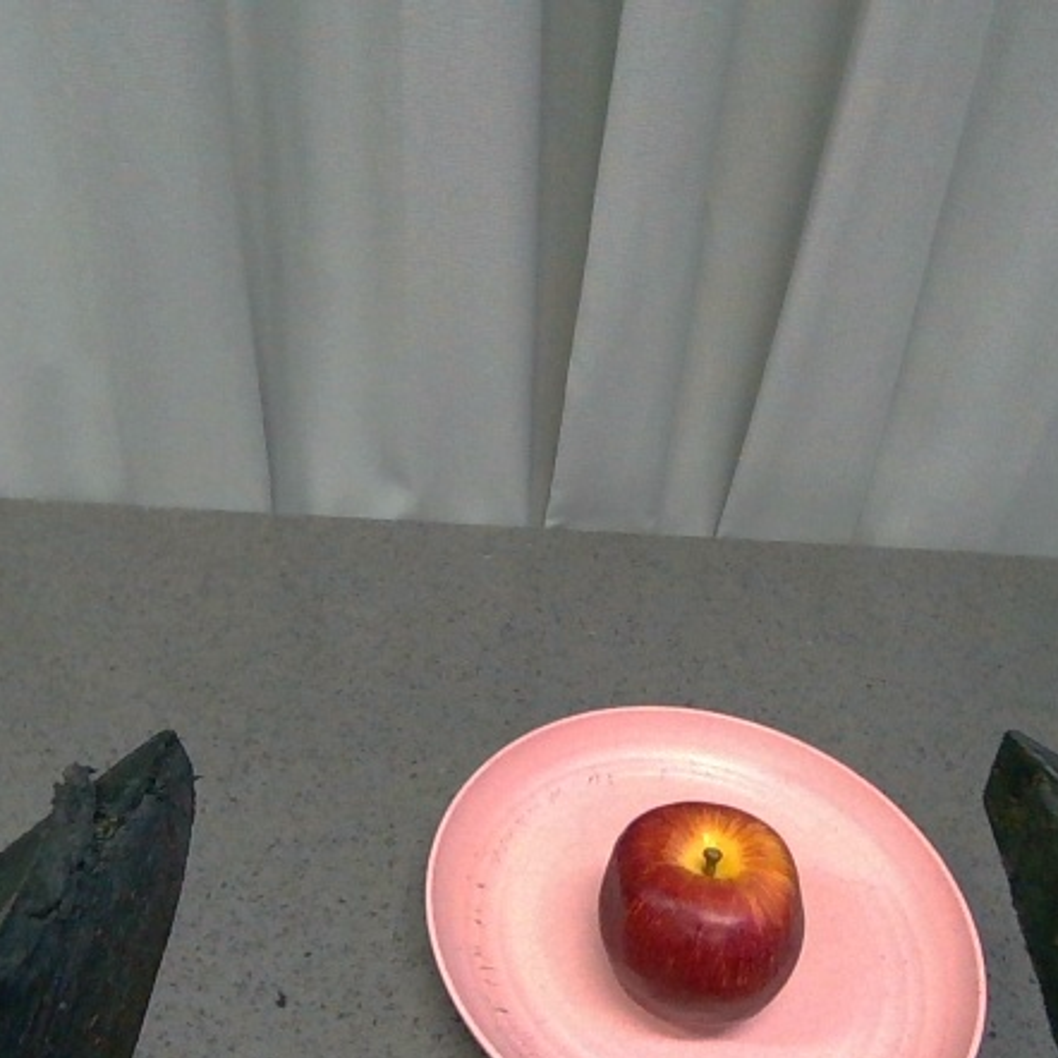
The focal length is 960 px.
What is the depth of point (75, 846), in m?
0.078
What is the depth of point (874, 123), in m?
0.542
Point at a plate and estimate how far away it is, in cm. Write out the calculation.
Position in the image: (858, 1054)
Edges: (429, 927), (973, 927)
Span in the image = 973 - 429 = 544 px
Physical span: about 22.5 cm
Distance = focal length * physical span / span in the image = 960 * 22.5 / 544 = 39.7 cm
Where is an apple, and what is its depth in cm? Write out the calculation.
Position in the image: (702, 884)
Edges: (701, 803), (701, 1028)
Span in the image = 1028 - 803 = 225 px
Physical span: about 8.1 cm
Distance = focal length * physical span / span in the image = 960 * 8.1 / 225 = 34.6 cm
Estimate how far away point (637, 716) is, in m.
0.491
